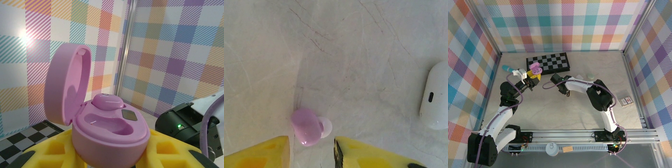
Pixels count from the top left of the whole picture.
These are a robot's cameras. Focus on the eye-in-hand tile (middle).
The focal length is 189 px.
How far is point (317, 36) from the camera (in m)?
0.10
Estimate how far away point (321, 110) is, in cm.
11.6
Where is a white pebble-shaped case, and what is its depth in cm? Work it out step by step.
Location: (442, 96)
Opposite edges: (441, 62), (441, 129)
Apparent size = 129 - 62 = 67 px
Real size ≈ 5.7 cm
Depth = focal length · real size / apparent size = 189 · 5.7 / 67 = 16.1 cm
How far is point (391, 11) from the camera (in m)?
0.12
